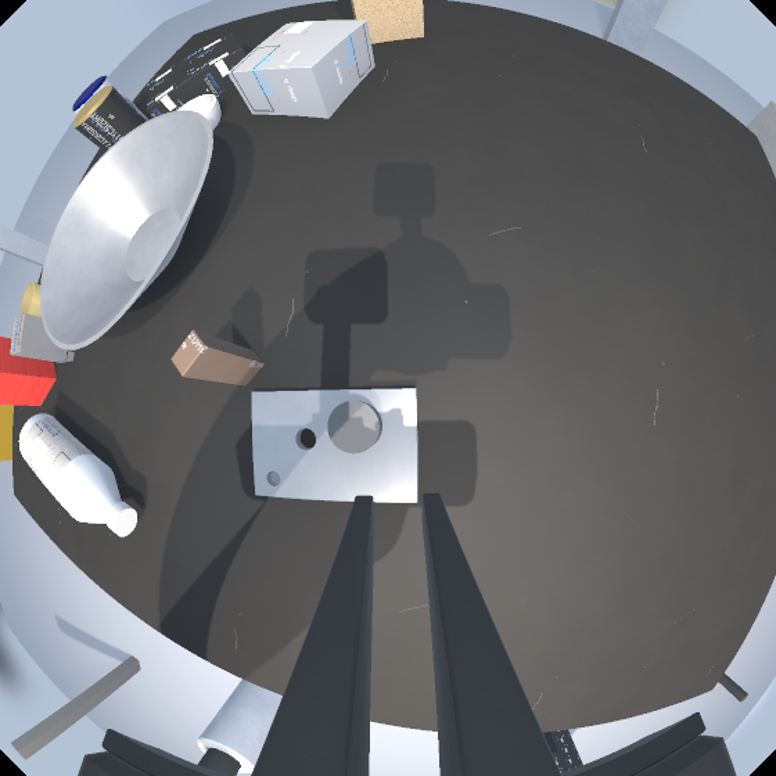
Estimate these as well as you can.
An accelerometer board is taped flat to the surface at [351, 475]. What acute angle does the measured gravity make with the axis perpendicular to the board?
0 degrees
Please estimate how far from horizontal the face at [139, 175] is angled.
42 degrees
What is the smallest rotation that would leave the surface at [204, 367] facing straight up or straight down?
90 degrees
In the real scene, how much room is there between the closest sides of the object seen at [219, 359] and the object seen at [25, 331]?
10 inches
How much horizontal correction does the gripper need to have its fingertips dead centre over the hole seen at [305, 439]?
3 inches
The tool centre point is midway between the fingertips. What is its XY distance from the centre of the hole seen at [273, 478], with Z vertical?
4 inches
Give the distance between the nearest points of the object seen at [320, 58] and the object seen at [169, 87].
2 inches
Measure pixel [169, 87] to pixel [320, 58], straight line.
9 inches
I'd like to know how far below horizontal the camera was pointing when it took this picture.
84 degrees
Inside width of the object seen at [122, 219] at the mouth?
9 inches
